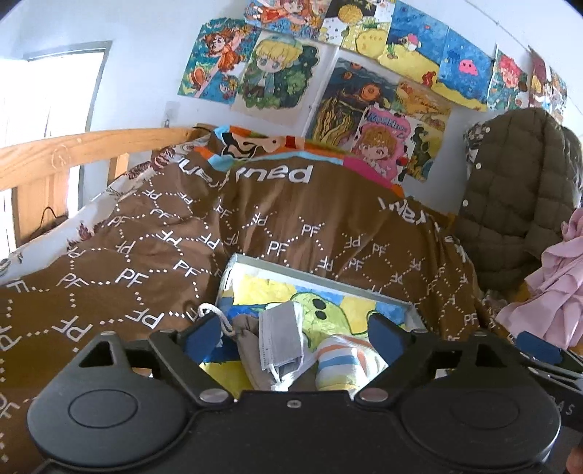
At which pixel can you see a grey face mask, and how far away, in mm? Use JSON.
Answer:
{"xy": [282, 337], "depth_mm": 270}

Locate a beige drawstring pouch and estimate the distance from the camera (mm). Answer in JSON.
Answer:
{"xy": [250, 346], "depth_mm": 278}

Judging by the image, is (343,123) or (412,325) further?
(343,123)

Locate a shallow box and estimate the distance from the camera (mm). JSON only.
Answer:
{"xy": [321, 279], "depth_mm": 450}

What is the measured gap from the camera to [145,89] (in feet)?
2.858

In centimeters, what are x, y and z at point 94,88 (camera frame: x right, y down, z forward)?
(-94.5, -77.1, 84.4)

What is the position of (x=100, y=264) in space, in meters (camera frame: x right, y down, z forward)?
(-0.231, 0.015, 0.263)

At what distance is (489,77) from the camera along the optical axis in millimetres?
790

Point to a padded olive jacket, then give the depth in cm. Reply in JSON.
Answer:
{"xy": [517, 190], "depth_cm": 60.5}

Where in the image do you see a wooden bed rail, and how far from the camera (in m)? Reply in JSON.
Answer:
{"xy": [73, 153], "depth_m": 0.303}

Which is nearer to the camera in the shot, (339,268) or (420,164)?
(339,268)

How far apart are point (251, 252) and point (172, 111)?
2.755 ft

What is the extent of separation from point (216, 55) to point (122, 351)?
3.693 ft

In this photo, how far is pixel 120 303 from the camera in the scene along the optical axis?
0.230m

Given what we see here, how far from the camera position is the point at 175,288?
289 millimetres

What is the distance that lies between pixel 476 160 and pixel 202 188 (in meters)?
0.845

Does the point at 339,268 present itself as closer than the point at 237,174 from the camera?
Yes

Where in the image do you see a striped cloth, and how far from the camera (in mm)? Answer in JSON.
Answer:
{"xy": [343, 359], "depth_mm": 273}

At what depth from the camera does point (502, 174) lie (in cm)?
64.5

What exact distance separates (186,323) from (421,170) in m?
1.042

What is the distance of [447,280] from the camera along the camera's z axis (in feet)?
1.786

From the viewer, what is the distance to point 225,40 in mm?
802

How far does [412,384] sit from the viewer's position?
0.065 meters
